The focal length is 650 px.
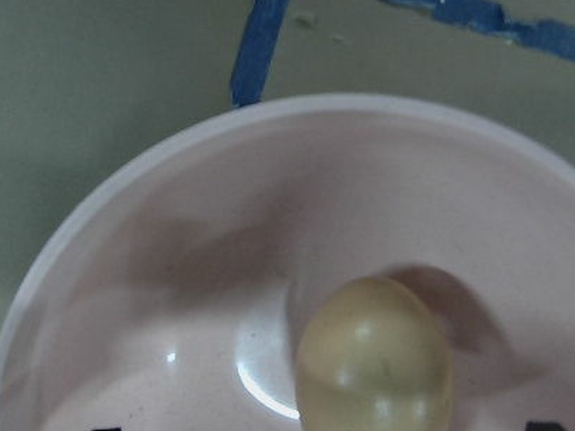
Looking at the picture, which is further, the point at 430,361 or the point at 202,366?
the point at 202,366

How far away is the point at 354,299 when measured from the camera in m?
0.17

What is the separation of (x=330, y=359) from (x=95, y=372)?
6.1 cm

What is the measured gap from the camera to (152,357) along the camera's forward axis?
18.6 centimetres

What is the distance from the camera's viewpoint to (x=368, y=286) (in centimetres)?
17.5

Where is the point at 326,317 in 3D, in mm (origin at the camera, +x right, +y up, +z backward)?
(10, -27, -172)

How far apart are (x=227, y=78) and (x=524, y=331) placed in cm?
11.1

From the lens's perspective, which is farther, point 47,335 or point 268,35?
point 268,35

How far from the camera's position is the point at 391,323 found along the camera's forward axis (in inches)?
6.60

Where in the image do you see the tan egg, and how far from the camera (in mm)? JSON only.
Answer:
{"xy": [372, 378], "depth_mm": 164}

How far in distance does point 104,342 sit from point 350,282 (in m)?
0.07

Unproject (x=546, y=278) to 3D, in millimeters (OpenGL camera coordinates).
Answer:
(67, -16, -171)

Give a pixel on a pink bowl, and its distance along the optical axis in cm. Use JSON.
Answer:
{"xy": [95, 292], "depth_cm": 16.0}

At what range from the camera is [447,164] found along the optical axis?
165mm

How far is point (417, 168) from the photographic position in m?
0.17

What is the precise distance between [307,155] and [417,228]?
0.134 ft

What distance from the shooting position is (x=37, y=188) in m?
0.19

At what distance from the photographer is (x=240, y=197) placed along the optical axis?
0.572 ft
